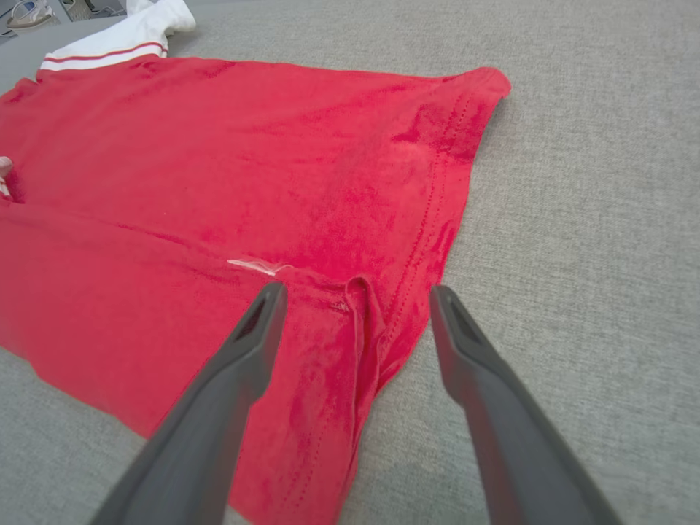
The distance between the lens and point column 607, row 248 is 15.3 cm.
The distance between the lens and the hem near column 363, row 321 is 15.0 cm.
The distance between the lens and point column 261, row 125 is 22.6 cm.
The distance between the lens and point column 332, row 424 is 13.7 cm.
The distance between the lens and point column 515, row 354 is 14.1 cm.
